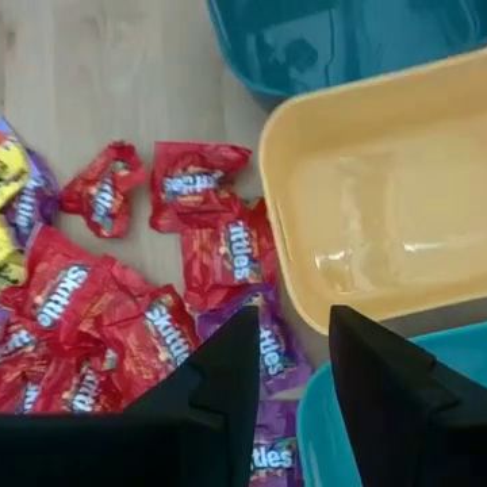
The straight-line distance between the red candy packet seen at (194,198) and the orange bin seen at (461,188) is 19.2 centimetres.
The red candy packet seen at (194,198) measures 6.5 centimetres across.
